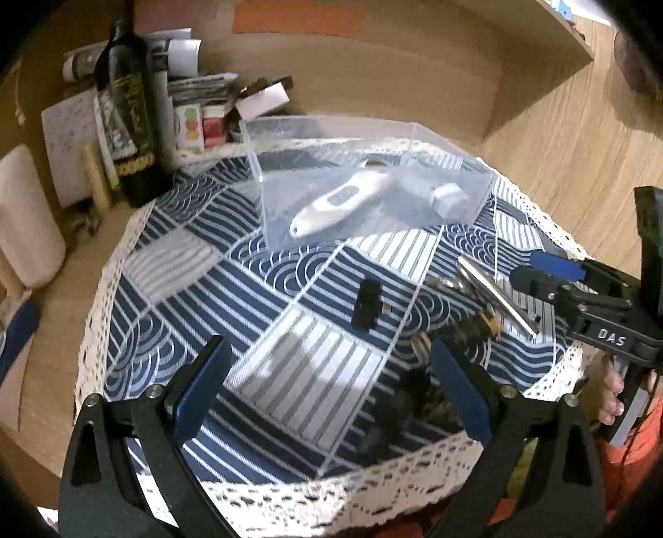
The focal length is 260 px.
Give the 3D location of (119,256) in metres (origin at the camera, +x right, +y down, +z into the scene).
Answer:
(-0.198, -0.011, 0.178)

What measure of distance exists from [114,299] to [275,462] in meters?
0.166

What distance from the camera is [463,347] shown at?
0.517ft

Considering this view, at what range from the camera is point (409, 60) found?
0.319 m

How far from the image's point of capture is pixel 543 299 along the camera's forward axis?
130 mm

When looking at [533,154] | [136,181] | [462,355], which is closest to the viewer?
[462,355]

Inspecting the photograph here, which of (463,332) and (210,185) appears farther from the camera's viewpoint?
(210,185)

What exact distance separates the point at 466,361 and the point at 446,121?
1.657 feet

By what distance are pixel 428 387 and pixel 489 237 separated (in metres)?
0.220

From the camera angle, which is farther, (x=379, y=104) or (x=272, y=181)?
(x=379, y=104)

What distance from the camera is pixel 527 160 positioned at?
34.2 centimetres

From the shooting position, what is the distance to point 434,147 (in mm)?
304

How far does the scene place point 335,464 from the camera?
4.04 inches

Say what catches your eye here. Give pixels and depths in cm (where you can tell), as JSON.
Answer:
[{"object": "white thermometer", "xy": [335, 203], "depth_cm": 19.0}, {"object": "blue patterned cloth", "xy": [257, 289], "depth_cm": 17.9}, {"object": "small white block", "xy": [449, 201], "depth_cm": 23.8}, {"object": "clear plastic box", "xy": [476, 198]}, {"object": "dark wine bottle", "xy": [126, 108]}, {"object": "black clip", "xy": [367, 304], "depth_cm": 17.4}]

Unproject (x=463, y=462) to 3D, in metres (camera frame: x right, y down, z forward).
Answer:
(0.077, 0.114, 0.100)

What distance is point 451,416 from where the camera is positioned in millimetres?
124

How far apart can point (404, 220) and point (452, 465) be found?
0.209 meters

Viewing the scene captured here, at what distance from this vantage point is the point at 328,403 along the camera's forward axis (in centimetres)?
12.9
